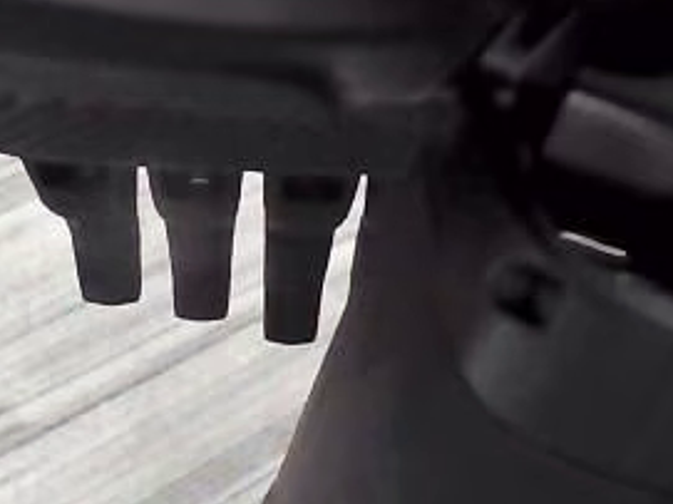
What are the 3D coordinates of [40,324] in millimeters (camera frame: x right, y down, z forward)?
(-298, 73, 731)

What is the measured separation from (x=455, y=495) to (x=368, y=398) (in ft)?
0.049

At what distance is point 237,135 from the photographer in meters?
0.071

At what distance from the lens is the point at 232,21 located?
0.055 m

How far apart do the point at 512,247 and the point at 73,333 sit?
723 mm

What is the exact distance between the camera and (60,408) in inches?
26.37

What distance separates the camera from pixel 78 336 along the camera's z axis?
726 millimetres

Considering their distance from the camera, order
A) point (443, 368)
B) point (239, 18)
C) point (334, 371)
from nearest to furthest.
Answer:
point (239, 18) → point (443, 368) → point (334, 371)

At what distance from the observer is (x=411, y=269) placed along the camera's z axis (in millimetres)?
78

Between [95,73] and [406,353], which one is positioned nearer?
[95,73]

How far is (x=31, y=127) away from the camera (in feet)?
0.235

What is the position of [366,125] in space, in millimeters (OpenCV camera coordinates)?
(3, -11, 70)

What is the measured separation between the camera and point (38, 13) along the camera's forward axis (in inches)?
2.08

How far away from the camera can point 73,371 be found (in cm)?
69.8

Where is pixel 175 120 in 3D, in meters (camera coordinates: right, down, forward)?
(-0.015, -0.012, 0.069)

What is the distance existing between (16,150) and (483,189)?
0.153 feet

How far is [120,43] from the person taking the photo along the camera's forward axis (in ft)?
0.183

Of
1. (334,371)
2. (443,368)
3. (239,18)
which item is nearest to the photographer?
(239,18)

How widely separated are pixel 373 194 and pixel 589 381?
0.032 m

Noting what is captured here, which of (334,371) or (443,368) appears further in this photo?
(334,371)

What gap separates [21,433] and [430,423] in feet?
2.164

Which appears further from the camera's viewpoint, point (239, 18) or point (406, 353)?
point (406, 353)

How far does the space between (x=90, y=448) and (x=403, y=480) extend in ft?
2.064
